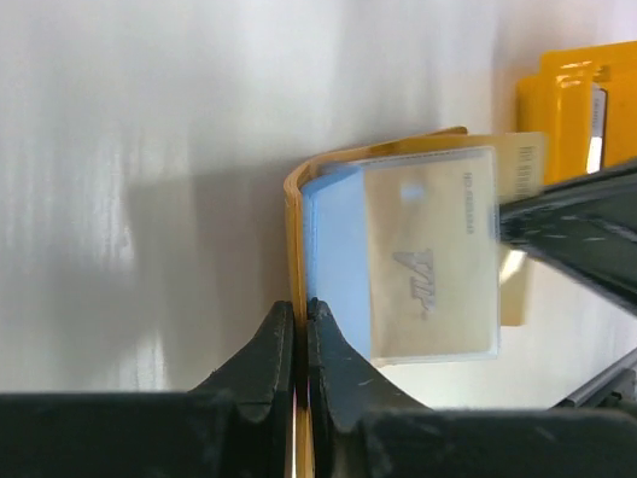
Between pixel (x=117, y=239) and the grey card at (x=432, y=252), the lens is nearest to pixel (x=117, y=239).
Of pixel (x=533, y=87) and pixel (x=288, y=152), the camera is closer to pixel (x=288, y=152).
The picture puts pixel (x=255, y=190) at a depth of 17.0 centimetres.
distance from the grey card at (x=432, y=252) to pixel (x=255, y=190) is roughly 7.2 centimetres
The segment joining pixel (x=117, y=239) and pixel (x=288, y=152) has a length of 7.2 centimetres.
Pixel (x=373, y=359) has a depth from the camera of 18.9 centimetres.
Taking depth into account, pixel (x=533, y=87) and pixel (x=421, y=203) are 15.5 centimetres apart.
